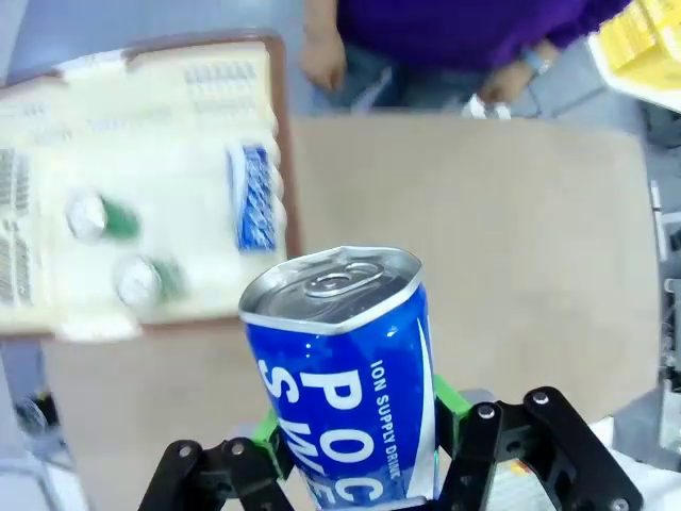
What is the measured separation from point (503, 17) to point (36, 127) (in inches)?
26.63

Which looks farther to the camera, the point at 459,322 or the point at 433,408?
the point at 459,322

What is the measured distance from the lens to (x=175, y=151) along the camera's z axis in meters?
0.46

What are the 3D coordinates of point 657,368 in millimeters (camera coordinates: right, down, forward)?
(800, 242, 744)

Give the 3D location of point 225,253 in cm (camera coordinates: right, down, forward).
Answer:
(-15.9, -2.8, 48.0)

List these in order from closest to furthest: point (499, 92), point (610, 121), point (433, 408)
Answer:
point (433, 408)
point (499, 92)
point (610, 121)

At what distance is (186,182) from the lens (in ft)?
1.52

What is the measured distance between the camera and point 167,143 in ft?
1.49

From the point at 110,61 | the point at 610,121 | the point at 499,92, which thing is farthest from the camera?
the point at 610,121

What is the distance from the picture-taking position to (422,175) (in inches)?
21.55

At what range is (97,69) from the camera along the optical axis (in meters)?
0.40

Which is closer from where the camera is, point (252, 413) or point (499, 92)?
point (252, 413)

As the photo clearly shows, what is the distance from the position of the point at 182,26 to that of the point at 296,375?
1.66 m

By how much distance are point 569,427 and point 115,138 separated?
0.56 m

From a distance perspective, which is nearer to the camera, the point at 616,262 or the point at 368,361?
the point at 368,361

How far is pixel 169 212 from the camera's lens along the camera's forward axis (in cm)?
46.2

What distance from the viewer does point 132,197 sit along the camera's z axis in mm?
449

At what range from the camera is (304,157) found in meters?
0.50

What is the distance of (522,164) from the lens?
0.60m

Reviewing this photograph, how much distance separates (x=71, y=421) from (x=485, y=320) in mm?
665

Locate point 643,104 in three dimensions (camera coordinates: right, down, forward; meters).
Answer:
(1.835, -1.058, 1.710)

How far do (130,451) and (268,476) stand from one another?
519mm

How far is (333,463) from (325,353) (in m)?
0.04
